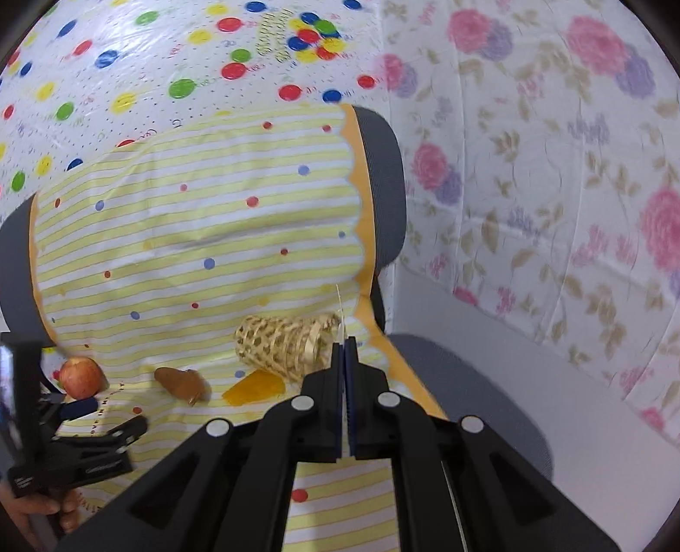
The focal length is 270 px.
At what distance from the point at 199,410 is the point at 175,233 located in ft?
0.726

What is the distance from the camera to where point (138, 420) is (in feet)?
0.525

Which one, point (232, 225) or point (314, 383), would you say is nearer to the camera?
point (314, 383)

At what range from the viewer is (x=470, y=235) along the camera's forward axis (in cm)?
48.7

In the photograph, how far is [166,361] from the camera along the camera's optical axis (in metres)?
0.333

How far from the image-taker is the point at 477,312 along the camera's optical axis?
512 millimetres

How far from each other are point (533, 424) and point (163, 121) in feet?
2.332

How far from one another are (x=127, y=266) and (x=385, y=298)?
65.1cm

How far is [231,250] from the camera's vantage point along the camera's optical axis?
32.1 cm

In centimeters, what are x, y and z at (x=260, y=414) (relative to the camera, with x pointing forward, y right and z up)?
(26.3, -9.0, -15.6)

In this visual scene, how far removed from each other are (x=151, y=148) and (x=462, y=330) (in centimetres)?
68.7

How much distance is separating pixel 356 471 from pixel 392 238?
30.0cm

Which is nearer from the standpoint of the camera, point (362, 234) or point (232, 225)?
point (232, 225)

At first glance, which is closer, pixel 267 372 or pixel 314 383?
pixel 314 383

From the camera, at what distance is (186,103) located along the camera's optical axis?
0.363 metres

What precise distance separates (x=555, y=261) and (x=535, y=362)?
0.200m

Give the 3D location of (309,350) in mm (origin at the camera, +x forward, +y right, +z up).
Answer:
(258, -31, -75)

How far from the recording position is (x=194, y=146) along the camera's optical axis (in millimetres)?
291

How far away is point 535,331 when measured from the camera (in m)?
0.383

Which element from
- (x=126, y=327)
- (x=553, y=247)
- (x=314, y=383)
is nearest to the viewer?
(x=314, y=383)

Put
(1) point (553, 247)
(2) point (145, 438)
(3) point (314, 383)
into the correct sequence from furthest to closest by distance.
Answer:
(1) point (553, 247)
(2) point (145, 438)
(3) point (314, 383)

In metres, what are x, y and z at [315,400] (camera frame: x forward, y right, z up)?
(0.082, -0.008, -0.041)

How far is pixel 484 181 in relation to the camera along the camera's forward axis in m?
0.419
